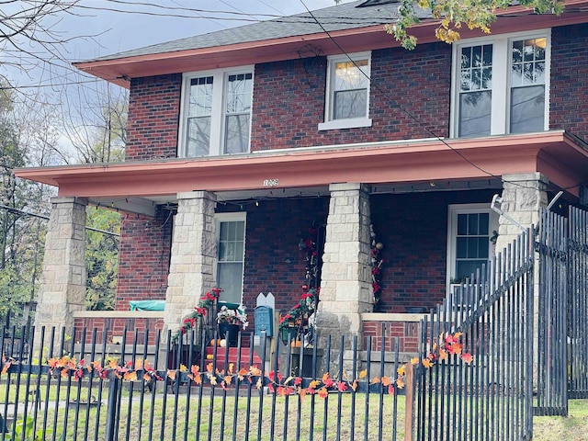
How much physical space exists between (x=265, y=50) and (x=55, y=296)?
6.41 metres

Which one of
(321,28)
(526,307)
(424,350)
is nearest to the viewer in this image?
(424,350)

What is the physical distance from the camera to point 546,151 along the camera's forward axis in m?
14.5

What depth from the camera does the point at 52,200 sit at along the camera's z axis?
61.4 feet

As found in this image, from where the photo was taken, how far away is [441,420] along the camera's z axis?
6.75 m

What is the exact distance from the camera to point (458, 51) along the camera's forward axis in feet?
57.2

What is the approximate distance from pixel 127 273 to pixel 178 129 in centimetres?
350

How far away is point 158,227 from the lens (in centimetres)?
2072

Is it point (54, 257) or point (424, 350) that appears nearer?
point (424, 350)

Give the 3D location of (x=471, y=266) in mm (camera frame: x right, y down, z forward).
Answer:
(3336, 871, 17531)

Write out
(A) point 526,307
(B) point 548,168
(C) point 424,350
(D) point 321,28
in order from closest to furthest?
(C) point 424,350
(A) point 526,307
(B) point 548,168
(D) point 321,28

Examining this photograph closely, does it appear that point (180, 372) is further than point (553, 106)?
No

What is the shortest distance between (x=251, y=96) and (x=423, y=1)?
687 centimetres

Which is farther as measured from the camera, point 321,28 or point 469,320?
point 321,28

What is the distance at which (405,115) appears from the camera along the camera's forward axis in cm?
1762

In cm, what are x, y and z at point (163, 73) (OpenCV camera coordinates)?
(-284, -319, 2023)

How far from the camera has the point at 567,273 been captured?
10.1m

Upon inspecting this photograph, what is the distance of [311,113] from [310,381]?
12.2 meters

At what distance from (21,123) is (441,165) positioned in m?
26.1

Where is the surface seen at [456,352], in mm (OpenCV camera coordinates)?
(1176, 956, 6777)

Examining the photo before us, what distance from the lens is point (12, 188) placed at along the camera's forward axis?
117ft

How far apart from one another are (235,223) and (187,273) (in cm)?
321

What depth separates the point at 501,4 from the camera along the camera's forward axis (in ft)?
43.8
